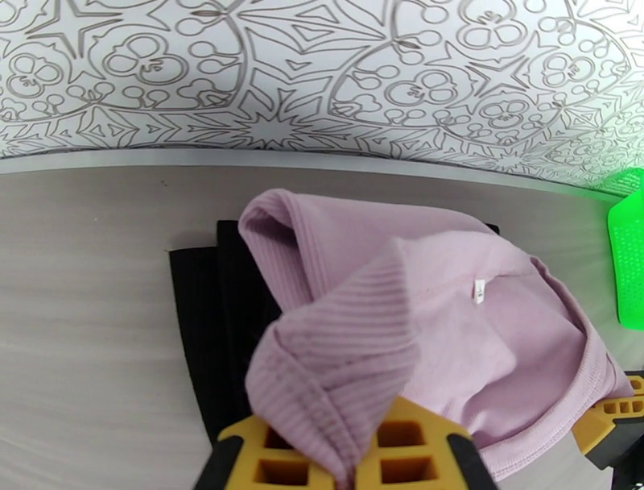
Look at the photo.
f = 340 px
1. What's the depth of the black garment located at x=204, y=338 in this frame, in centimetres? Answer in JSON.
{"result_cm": 17.9}
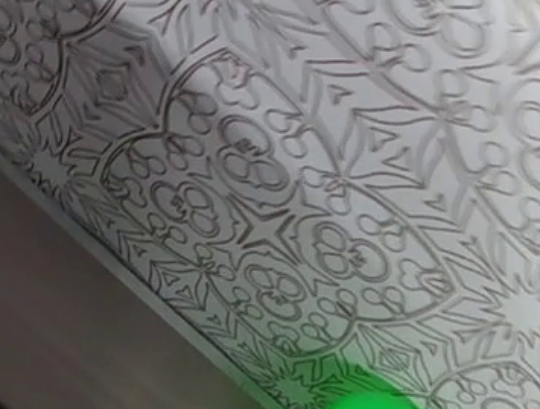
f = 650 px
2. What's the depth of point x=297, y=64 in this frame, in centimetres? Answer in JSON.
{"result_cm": 29.8}
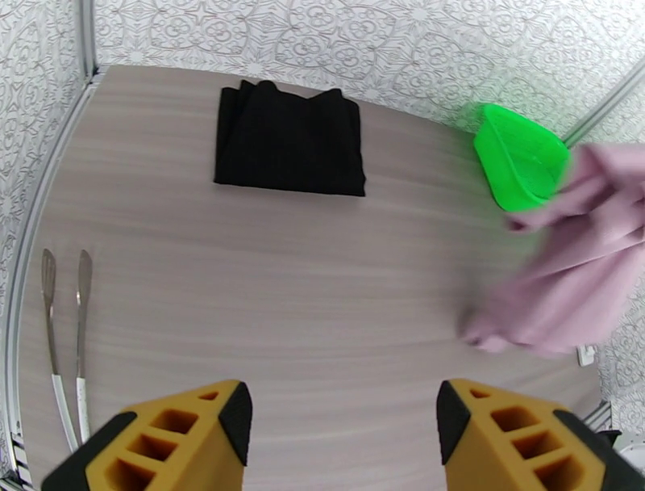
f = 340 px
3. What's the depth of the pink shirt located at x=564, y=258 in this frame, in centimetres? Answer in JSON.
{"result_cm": 28.3}
